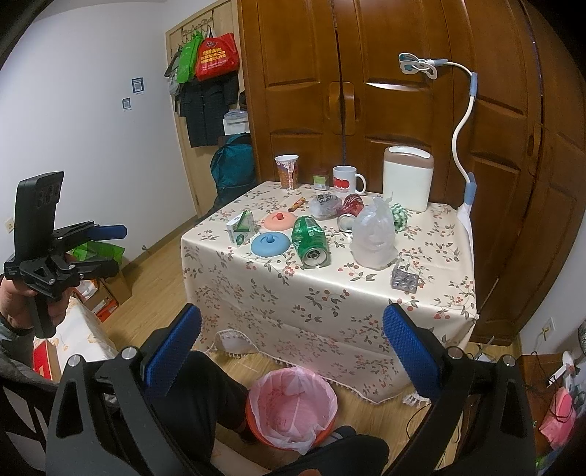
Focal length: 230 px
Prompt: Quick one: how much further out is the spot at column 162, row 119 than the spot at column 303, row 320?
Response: 112 centimetres

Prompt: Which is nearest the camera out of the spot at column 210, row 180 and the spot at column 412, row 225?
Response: the spot at column 412, row 225

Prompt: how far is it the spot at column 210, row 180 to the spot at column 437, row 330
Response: 211 centimetres

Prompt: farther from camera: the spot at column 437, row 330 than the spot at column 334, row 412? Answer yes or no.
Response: no

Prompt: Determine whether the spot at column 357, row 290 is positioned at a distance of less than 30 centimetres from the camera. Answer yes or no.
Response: no

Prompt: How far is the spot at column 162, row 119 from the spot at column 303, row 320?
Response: 217 centimetres

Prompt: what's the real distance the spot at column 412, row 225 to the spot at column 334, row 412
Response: 63 centimetres

